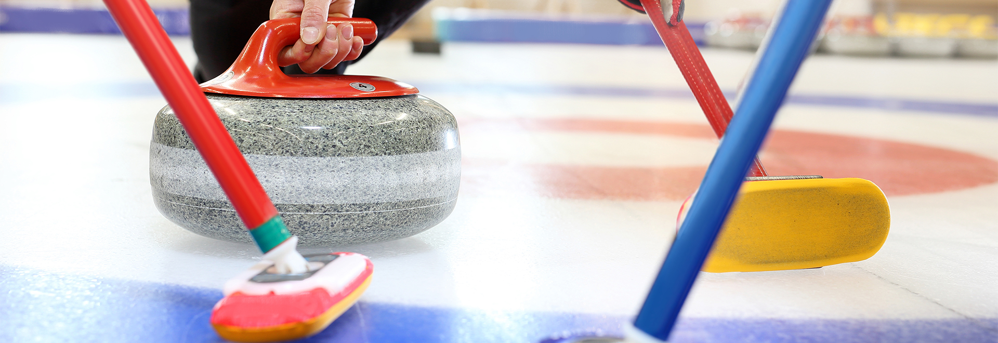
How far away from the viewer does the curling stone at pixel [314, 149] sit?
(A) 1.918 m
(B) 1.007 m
(B) 1.007 m
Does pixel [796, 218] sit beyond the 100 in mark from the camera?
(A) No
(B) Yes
(A) No
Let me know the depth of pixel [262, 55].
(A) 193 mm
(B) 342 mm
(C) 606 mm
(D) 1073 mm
(D) 1073 mm
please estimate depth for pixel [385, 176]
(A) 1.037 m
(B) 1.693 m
(A) 1.037 m
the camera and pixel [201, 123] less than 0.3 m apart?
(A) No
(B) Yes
(A) No
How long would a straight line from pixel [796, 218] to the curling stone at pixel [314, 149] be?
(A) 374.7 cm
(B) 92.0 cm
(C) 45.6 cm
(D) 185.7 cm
(C) 45.6 cm
